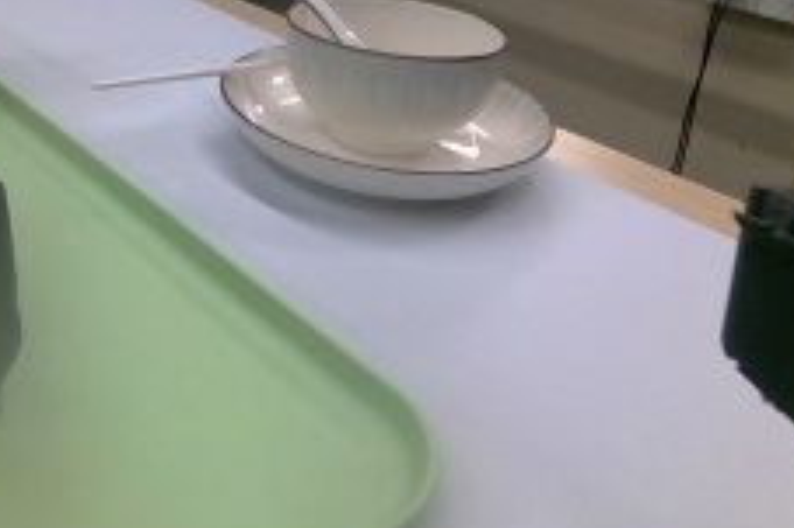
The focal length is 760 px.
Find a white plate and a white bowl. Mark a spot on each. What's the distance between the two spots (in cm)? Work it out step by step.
White plate: pixel (407, 180), depth ≈ 34.3 cm
White bowl: pixel (390, 96), depth ≈ 35.5 cm
Gap in the image plane ≈ 3.9 cm
Depth gap = 35.5 − 34.3 = 1.2 cm
Straight-line distance = √(gap in the image plane² + depth gap²) = √(3.9² + 1.2²) = 4.1 cm
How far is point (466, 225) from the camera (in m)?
0.360
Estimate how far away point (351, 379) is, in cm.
24.3
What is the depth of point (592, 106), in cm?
155.7
